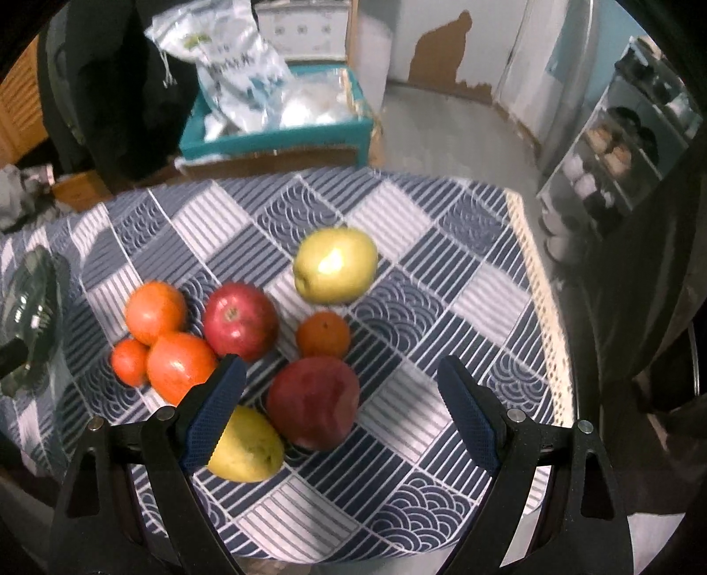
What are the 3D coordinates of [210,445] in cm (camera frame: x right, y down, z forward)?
(-4.5, 5.5, 7.5)

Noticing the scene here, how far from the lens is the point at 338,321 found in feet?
0.740

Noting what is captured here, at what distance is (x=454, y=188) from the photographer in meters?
0.311

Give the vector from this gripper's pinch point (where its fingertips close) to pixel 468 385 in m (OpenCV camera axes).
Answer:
(0.045, 0.000, -0.042)

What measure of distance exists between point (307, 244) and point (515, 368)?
240 millimetres

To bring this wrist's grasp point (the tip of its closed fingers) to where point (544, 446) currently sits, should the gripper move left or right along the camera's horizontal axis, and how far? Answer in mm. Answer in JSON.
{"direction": "right", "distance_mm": 62}

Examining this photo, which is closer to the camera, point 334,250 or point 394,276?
point 334,250

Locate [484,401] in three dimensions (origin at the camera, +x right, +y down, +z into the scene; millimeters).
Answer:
(49, 39, 78)

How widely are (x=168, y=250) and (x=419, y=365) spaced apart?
0.998 feet

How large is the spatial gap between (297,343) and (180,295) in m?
0.123

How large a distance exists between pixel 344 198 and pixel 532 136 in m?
1.534

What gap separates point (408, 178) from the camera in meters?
0.314

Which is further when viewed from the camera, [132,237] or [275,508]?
[132,237]

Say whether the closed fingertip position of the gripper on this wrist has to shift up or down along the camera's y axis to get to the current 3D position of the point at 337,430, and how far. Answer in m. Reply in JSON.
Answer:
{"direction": "down", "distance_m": 0.062}

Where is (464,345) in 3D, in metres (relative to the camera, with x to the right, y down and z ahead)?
(0.122, 0.059, 0.249)

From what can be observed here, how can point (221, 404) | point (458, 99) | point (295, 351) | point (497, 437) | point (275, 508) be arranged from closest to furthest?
1. point (497, 437)
2. point (221, 404)
3. point (275, 508)
4. point (295, 351)
5. point (458, 99)

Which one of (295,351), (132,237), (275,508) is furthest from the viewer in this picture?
(132,237)

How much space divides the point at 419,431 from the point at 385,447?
0.111 ft

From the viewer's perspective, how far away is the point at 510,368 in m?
0.231

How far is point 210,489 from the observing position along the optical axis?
0.166 metres

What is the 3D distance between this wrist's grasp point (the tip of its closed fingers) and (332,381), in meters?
0.056

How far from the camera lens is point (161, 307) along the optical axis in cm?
20.2

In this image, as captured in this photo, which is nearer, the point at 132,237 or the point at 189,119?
the point at 132,237

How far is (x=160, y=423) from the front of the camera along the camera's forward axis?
0.063 meters

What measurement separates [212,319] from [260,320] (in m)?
0.041

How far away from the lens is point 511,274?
0.881 feet

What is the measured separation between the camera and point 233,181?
0.294 meters
